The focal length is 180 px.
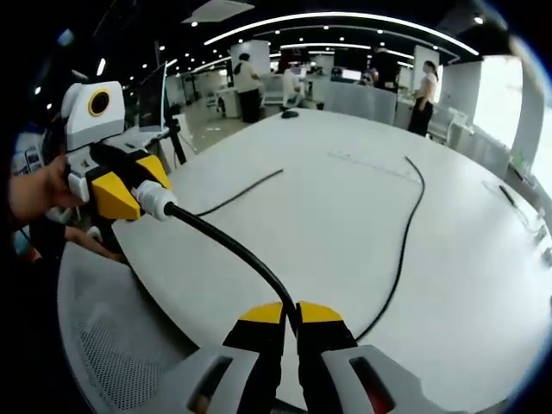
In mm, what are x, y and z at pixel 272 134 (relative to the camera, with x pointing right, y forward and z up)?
(-50, 691, 323)

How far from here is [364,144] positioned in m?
0.607

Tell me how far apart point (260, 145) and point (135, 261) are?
536 mm

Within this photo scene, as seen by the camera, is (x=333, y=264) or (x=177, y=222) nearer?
(x=333, y=264)

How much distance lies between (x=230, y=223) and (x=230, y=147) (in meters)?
0.398

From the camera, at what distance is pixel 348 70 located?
7.757 ft

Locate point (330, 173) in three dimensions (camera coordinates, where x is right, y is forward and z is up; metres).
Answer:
(0.122, 0.460, 0.107)

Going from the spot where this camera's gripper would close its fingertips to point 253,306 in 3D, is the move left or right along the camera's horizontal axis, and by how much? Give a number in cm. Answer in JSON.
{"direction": "left", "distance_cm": 4.8}

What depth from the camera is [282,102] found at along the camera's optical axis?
2.484m

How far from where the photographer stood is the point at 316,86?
4225mm

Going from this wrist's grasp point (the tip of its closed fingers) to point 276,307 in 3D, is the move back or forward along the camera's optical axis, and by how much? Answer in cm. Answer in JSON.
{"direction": "back", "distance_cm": 3.0}

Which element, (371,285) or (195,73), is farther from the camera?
(195,73)

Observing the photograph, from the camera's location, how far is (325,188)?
415mm

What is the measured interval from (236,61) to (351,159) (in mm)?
5503

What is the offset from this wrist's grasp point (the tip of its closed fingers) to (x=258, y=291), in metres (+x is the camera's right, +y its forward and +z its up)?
(-0.042, 0.123, -0.050)

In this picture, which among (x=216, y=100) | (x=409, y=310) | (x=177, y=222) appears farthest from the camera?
(x=216, y=100)

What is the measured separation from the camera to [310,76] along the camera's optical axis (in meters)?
4.228

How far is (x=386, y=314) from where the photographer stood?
0.203 meters

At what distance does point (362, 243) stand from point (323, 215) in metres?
0.096

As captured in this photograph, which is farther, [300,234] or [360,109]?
[360,109]

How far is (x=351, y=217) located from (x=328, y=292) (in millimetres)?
163

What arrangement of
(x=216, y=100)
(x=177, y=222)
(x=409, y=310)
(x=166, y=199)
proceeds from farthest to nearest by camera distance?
(x=216, y=100)
(x=177, y=222)
(x=409, y=310)
(x=166, y=199)

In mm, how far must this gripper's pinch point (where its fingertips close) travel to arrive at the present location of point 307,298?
128

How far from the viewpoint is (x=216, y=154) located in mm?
595

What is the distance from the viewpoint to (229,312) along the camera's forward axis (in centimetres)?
22.4

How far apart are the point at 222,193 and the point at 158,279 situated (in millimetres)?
250

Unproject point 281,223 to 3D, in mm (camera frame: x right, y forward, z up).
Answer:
(-5, 343, -17)
